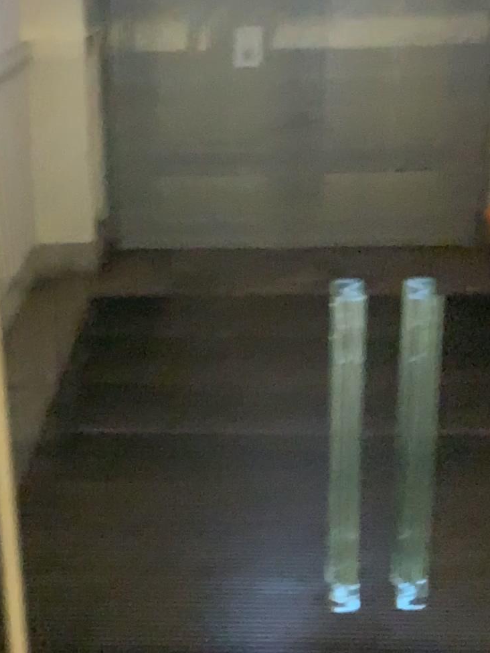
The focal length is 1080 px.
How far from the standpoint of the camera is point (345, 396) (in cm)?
360

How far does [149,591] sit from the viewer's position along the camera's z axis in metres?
4.48

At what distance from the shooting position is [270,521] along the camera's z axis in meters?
5.01

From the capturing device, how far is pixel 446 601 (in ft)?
14.6

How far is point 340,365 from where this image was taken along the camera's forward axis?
3502 millimetres
